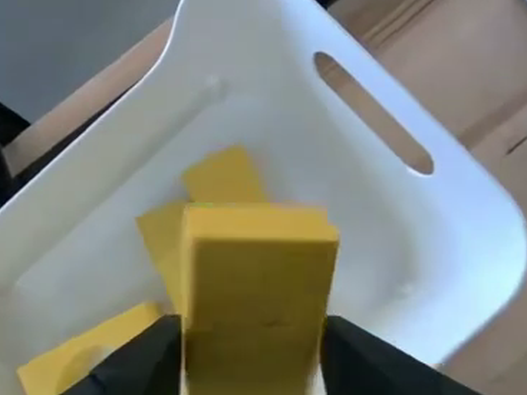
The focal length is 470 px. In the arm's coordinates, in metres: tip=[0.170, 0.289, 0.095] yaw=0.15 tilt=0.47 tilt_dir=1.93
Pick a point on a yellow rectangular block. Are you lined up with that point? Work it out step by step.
Yellow rectangular block: pixel (220, 180)
Spot straight below the gripper: (258, 339)
Gap right in the picture ~ -0.018 m
Gap up in the picture ~ 0.064 m
Picture right, in the arm's axes = (cos(yaw), sin(yaw)) = (cos(0.15), sin(0.15)) = (0.989, 0.149)
Picture up, in the arm's axes = (-sin(yaw), cos(yaw)) = (-0.149, 0.989)
Move = gap right * picture right + gap up * picture up = -0.018 * (0.989, 0.149) + 0.064 * (-0.149, 0.989) = (-0.027, 0.061) m
New position = tip + move = (0.170, 0.289) + (-0.027, 0.061) = (0.143, 0.350) m
Length of the move = sqrt((-0.027)**2 + 0.061**2) = 0.067 m
Lined up (within 0.02 m)? 0.067 >= 0.02, so no
